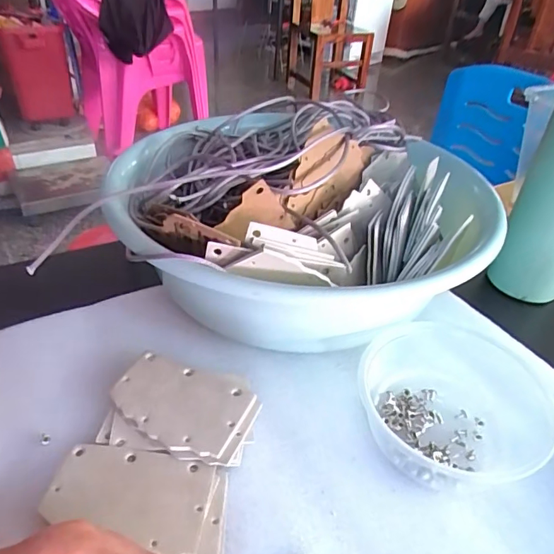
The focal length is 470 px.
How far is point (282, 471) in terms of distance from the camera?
280 mm

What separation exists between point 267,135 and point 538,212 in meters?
0.253

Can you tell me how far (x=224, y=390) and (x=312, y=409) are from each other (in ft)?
0.196

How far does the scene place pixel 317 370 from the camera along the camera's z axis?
0.339m

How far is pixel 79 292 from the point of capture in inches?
15.33

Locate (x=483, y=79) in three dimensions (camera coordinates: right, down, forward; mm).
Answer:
(440, -421, 1008)

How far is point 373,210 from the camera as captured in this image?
36.7cm

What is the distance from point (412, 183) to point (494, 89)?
0.787 meters

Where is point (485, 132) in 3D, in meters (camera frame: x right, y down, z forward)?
(0.477, -0.330, 1.085)

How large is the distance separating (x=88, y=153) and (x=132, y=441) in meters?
2.065

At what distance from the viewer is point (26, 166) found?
207.5 centimetres

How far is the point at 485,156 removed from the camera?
112.3 cm

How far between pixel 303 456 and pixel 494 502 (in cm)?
11.2

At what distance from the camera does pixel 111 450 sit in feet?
0.902

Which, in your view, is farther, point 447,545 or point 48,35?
point 48,35

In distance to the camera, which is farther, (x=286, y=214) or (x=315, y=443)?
(x=286, y=214)

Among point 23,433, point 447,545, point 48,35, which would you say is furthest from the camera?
point 48,35

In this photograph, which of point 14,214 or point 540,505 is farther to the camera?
point 14,214

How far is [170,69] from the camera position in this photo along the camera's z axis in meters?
2.066

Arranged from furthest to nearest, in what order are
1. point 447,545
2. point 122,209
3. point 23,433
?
1. point 122,209
2. point 23,433
3. point 447,545

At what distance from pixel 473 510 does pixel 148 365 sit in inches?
8.51

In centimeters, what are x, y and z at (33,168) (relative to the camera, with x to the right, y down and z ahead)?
(-102.4, -45.4, 198.9)

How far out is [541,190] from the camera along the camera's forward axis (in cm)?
39.5
